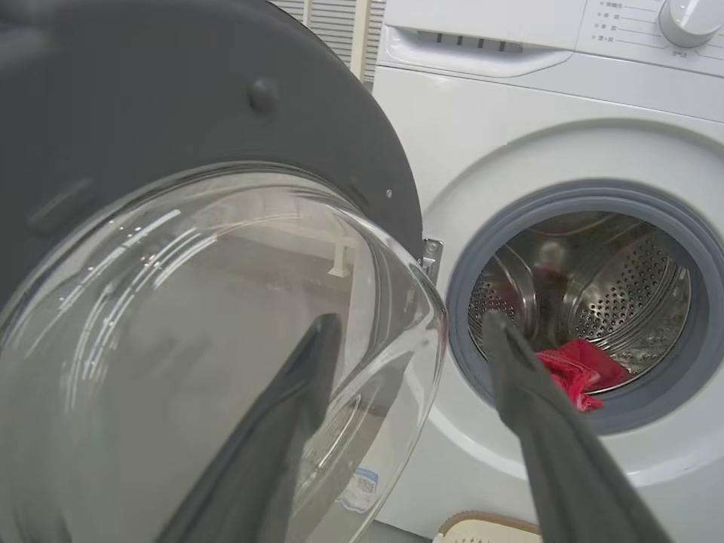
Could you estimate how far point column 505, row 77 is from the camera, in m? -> roughly 0.382 m
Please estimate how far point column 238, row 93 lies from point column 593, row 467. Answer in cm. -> roughly 21.5 cm
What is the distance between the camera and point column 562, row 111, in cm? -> roughly 36.8 cm
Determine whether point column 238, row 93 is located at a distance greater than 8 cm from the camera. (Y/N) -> Y
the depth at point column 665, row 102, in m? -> roughly 0.331 m
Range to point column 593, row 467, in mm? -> roughly 52 mm
